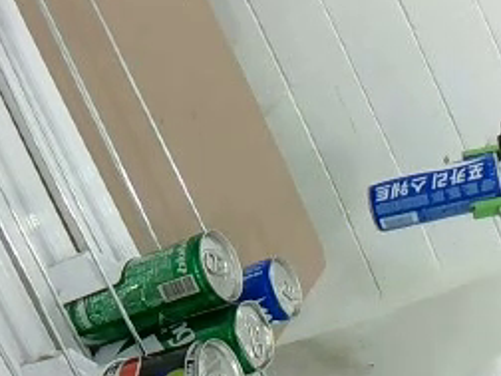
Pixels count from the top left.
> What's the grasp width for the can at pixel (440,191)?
Maybe 49 mm.
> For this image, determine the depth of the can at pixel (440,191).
Roughly 652 mm from the viewpoint.
